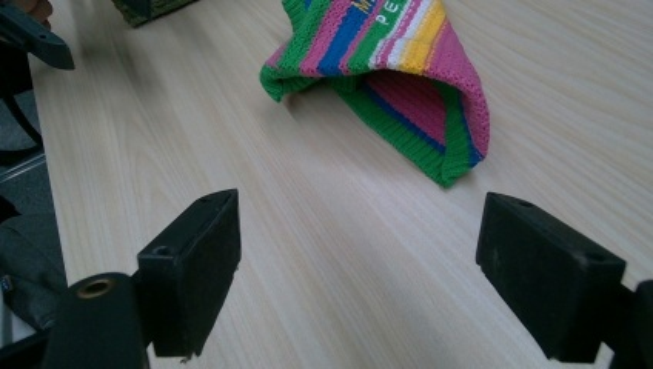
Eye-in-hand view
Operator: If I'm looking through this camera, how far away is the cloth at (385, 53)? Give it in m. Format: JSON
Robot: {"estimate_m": 0.189}
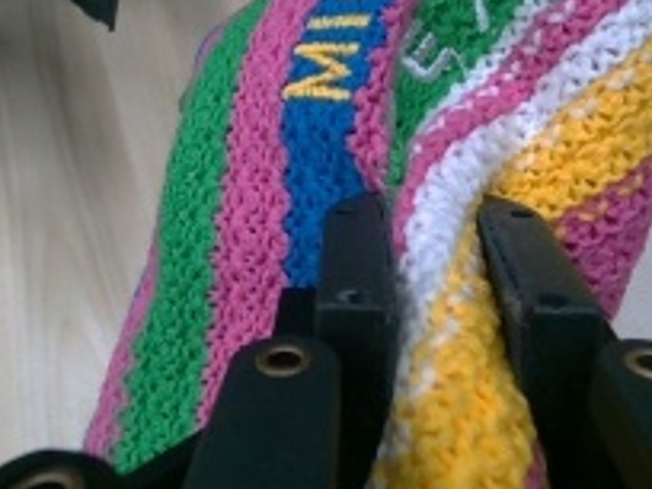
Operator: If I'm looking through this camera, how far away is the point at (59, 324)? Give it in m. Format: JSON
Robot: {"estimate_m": 0.256}
